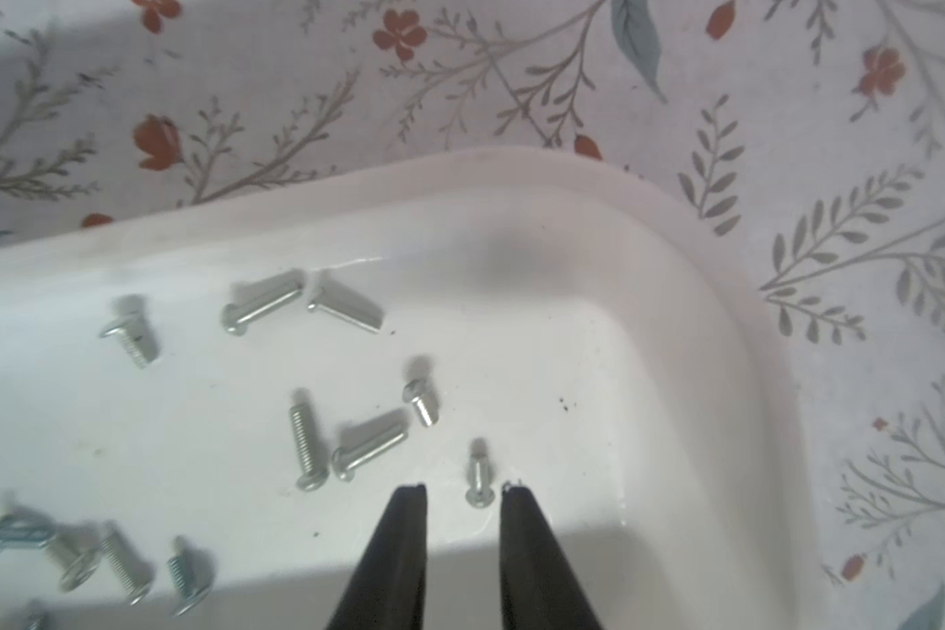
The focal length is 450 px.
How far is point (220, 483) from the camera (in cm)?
14.5
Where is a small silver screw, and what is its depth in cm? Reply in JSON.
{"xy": [131, 570], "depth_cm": 14.9}
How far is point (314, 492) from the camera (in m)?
0.145
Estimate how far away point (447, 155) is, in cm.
13.6
